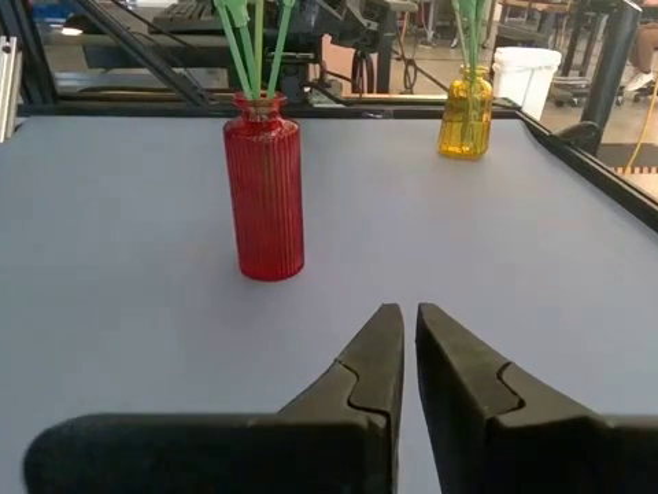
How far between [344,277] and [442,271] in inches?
3.41

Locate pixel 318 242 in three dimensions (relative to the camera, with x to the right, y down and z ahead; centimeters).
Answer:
(-0.8, -0.4, 42.4)

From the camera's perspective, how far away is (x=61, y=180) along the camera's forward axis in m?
0.535

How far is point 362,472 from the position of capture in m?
0.037

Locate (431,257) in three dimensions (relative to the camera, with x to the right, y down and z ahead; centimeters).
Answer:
(9.4, 0.9, 40.3)

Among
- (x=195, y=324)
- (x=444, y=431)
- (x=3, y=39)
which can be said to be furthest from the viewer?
(x=3, y=39)

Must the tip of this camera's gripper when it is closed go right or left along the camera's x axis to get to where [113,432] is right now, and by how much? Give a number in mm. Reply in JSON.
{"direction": "left", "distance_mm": 38}

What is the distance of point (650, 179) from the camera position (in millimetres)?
2630

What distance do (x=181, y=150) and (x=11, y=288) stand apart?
1.006 ft

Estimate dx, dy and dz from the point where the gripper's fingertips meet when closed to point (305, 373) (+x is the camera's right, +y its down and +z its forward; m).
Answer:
(-0.035, 0.062, 0.181)

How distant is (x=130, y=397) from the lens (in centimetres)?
27.7

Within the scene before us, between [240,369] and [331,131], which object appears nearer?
[240,369]

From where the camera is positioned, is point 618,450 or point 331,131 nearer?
point 618,450

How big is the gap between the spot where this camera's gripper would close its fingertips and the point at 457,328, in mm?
21

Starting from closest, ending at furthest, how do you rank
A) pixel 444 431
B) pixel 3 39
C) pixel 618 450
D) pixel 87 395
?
pixel 618 450, pixel 444 431, pixel 87 395, pixel 3 39

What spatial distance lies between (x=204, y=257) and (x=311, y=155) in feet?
0.868

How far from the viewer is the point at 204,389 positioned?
280 millimetres

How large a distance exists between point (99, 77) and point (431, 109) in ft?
1.964

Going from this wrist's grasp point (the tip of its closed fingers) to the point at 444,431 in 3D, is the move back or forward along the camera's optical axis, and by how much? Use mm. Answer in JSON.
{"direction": "back", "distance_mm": 32}

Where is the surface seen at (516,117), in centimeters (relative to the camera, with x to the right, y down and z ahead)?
(33.5, -23.2, 77.1)

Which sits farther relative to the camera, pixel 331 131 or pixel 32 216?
pixel 331 131

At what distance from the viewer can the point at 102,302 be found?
0.352 metres

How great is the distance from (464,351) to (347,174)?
1.618 feet

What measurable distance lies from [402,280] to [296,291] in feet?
0.291

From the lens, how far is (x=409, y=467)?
0.232m

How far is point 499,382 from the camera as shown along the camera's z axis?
0.066m

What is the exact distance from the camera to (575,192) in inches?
20.57
